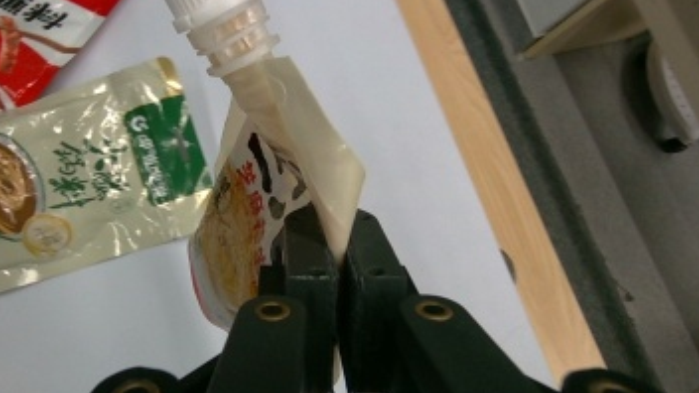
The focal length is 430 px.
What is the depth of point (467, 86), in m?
0.48
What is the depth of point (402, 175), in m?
0.40
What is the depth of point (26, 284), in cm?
28.2
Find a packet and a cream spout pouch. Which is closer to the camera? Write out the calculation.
Packet: pixel (68, 185), depth: about 29.4 cm
Cream spout pouch: pixel (288, 163), depth: about 9.5 cm
Compare the depths: 9.5 < 29.4
Answer: cream spout pouch
